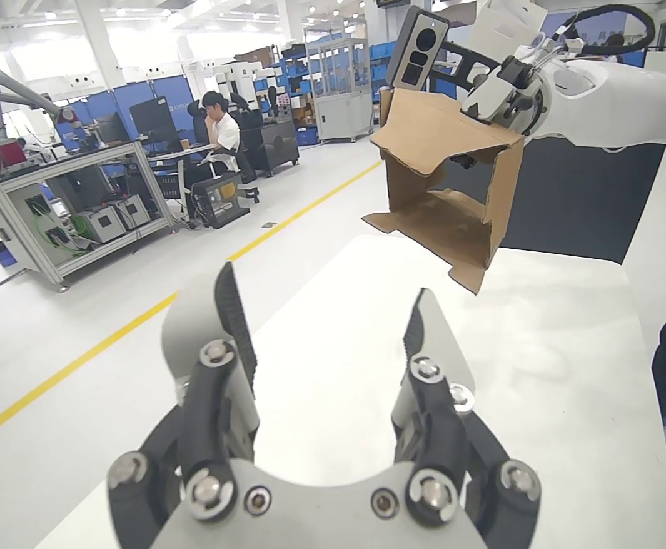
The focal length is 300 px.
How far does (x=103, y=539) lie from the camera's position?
29.4 cm

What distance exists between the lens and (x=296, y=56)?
6.539 m

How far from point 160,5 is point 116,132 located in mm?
5073

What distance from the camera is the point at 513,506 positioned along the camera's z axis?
0.066 meters

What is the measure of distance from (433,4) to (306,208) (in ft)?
21.463

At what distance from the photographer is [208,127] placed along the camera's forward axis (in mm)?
3074

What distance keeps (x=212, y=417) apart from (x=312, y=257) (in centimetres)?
214.1

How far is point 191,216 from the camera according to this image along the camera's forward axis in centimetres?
303.3

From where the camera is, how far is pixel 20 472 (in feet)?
3.373

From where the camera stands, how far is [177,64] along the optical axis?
6.162 metres

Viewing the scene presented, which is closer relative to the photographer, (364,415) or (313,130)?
(364,415)

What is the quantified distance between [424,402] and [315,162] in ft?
16.702

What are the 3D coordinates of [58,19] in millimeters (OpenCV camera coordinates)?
(-5248, -4937, 5182)

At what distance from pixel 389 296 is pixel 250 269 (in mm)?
1717

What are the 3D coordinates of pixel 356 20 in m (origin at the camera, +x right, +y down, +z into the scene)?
(0.501, -5.366, 6.400)

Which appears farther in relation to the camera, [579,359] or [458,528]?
[579,359]

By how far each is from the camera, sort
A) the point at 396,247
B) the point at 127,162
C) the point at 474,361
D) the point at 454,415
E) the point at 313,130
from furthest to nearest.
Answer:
the point at 313,130
the point at 127,162
the point at 396,247
the point at 474,361
the point at 454,415

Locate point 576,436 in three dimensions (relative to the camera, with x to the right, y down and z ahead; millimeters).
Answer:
(283, 187, 328)

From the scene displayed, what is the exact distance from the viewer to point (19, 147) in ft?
7.035

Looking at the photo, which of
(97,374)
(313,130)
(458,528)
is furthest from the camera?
(313,130)

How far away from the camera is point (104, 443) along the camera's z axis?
111.7 centimetres

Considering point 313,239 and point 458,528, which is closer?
point 458,528

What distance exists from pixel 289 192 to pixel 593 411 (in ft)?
11.810
